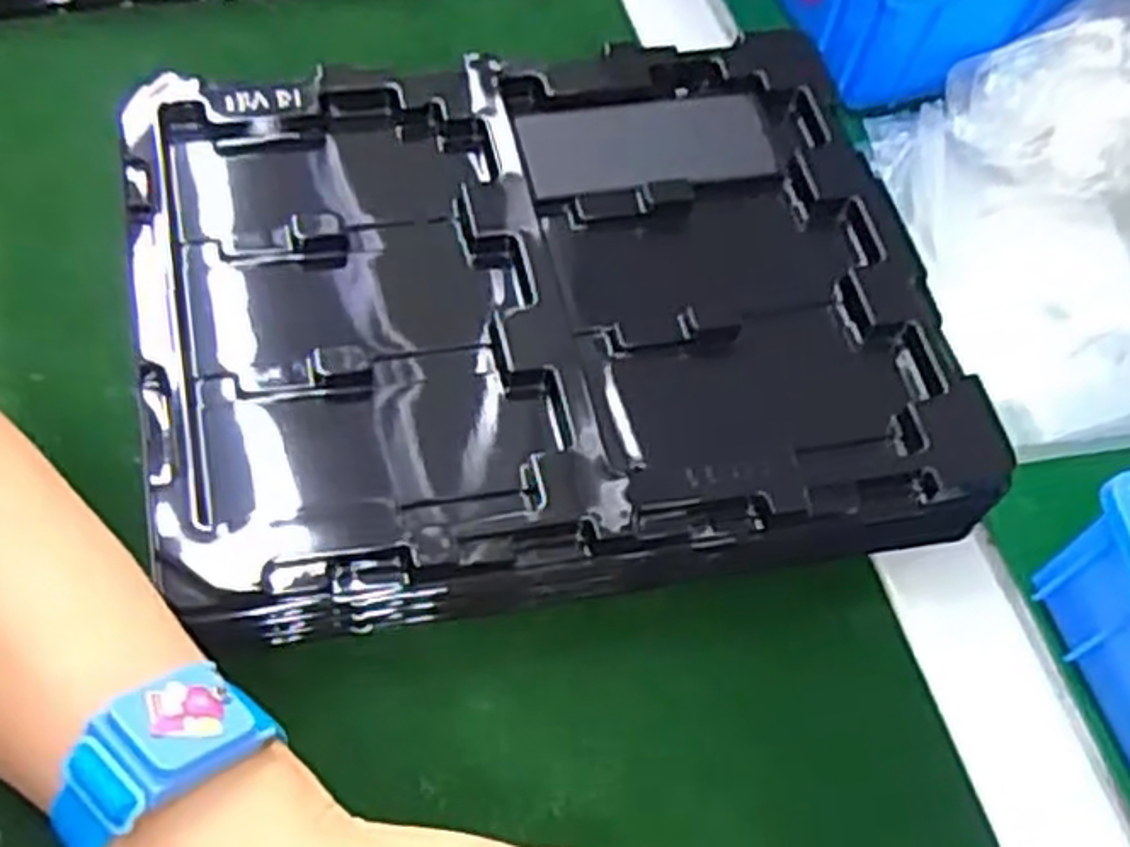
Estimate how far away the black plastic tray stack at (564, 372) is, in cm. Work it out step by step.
Endpoints: (145, 484), (1001, 422)
Real size ~ 31.1 cm
Size in the image = sqrt((1001 - 145)**2 + (484 - 422)**2) = 858 px
Focal length ~ 1070 px
Depth = focal length * real size / size in the image = 1070 * 31.1 / 858 = 38.8 cm
